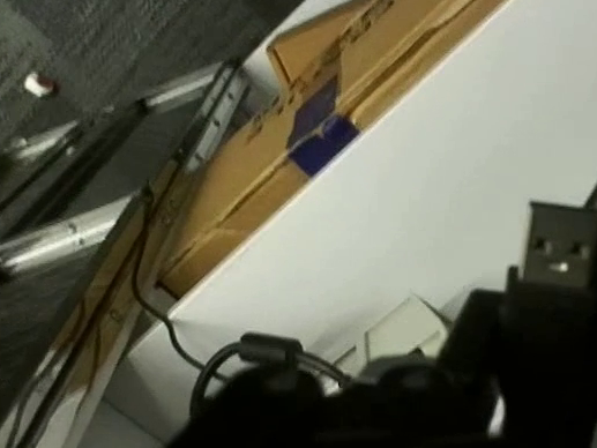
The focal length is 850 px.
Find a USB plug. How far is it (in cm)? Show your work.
Location: (559, 248)
Edge pixels: (525, 240), (593, 249)
Apparent size = sqrt((593 - 525)**2 + (249 - 240)**2) = 69 px
Physical size ~ 1.3 cm
Depth = focal length * physical size / apparent size = 850 * 1.3 / 69 = 16.0 cm
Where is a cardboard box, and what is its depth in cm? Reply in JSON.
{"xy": [400, 40], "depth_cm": 58.1}
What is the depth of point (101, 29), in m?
1.429
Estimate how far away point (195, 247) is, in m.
0.621
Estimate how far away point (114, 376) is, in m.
0.534
